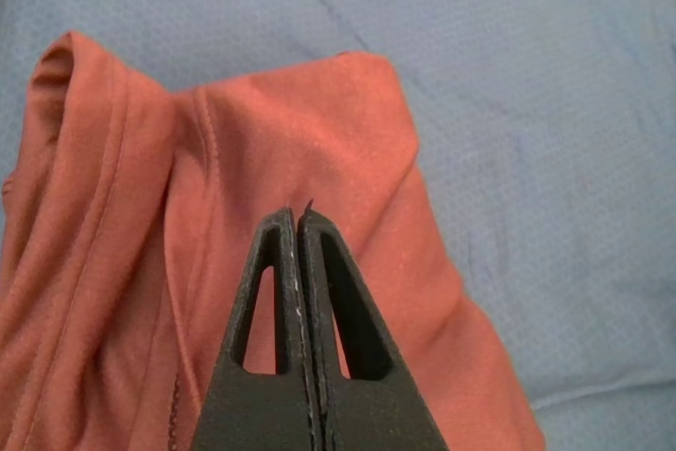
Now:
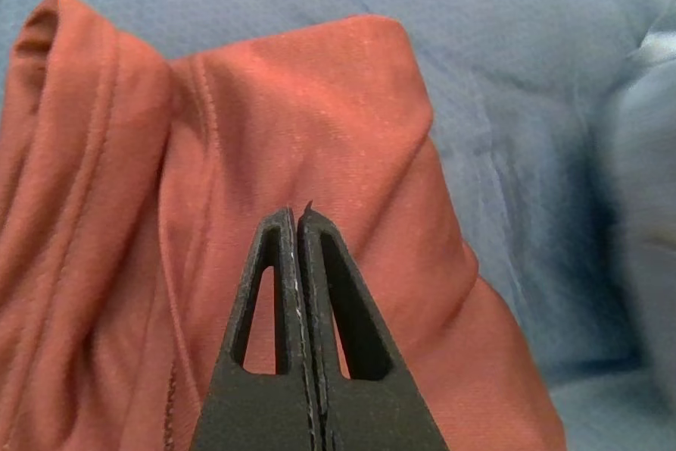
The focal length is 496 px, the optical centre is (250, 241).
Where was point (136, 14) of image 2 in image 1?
[142, 47]
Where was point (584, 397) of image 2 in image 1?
[566, 412]
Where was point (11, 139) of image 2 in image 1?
[28, 167]
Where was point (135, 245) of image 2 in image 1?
[142, 266]
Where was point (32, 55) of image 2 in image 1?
[47, 89]
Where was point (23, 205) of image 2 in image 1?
[41, 230]
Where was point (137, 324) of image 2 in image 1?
[143, 340]
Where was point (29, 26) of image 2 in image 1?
[44, 61]
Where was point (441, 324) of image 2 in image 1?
[427, 341]
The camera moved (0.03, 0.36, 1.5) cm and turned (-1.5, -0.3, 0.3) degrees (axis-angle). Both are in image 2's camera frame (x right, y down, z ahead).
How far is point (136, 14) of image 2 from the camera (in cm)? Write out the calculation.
Same point in image 1: (142, 47)
Lens distortion: small
With the camera's turn undone = (142, 47) rotated by (1.5, 0.3, -0.3) degrees = (143, 33)
Parallax in y = 33 - 14 = 19 px
Pixels from centre = 33 - 241 = -208 px
Depth = (focal length * move down - pixels from centre * move ahead) / parallax = (496 * 0.36 - (-208) * 1.5) / 19 = (178.56 - (-312)) / 19 = 490.56 / 19 = 25.8 cm
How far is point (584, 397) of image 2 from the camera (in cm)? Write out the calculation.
Same point in image 1: (566, 412)
Lens distortion: small
With the camera's turn undone = (566, 412) rotated by (1.5, 0.3, -0.3) degrees = (568, 396)
Parallax in x = 568 - 584 = -16 px
Pixels from centre = 568 - 250 = 318 px
Depth = (focal length * move right - pixels from centre * move ahead) / parallax = (496 * 0.03 - 318 * 1.5) / (-16) = (14.88 - 477) / (-16) = -462.12 / (-16) = 28.9 cm
